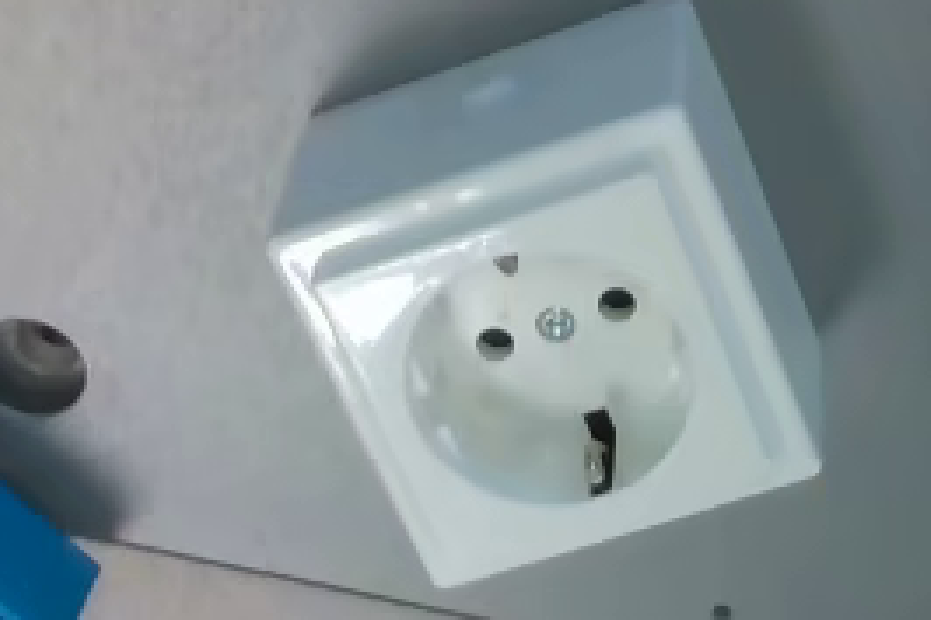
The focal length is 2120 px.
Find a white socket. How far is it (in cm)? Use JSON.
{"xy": [523, 246], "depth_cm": 28.1}
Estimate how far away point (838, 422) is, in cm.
35.3
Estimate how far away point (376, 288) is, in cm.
28.5
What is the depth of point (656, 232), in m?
0.28
